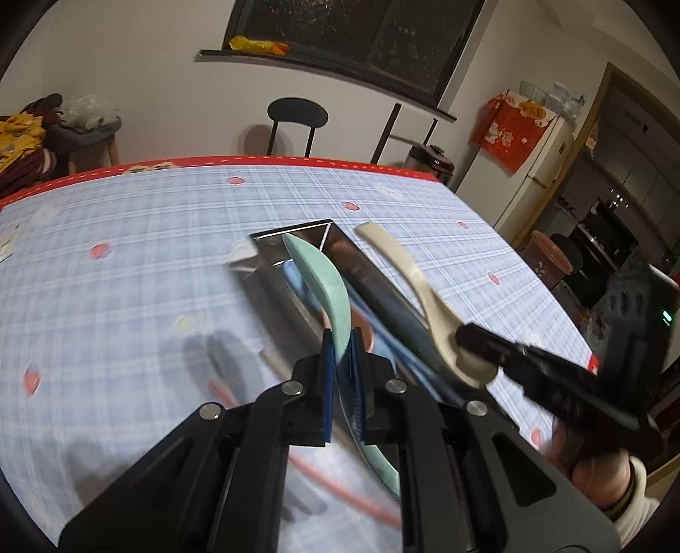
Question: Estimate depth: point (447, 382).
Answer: approximately 0.194 metres

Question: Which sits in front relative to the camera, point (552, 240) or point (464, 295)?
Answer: point (464, 295)

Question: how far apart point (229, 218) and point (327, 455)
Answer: approximately 0.273 metres

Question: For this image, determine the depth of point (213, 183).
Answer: approximately 0.339 metres

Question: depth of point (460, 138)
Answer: approximately 1.633 metres

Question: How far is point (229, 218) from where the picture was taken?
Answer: approximately 0.295 metres

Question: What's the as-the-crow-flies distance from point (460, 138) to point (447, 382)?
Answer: approximately 1.991 metres

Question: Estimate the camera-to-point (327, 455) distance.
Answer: approximately 0.153 metres

